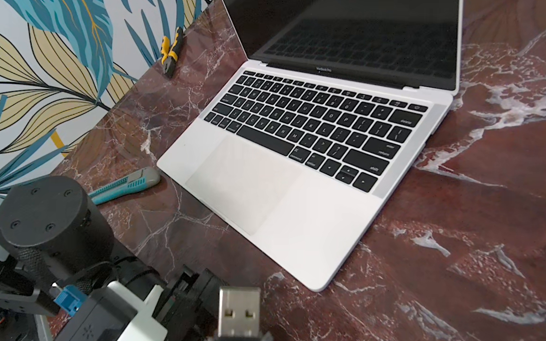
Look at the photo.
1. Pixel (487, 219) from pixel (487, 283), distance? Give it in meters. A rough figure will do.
0.05
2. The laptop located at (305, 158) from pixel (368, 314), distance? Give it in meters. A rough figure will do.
0.16
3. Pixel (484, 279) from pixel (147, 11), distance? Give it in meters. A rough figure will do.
0.79
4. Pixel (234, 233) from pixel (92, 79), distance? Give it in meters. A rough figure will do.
0.57
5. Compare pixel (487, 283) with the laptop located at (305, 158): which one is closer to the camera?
pixel (487, 283)
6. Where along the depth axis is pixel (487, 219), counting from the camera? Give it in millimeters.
251
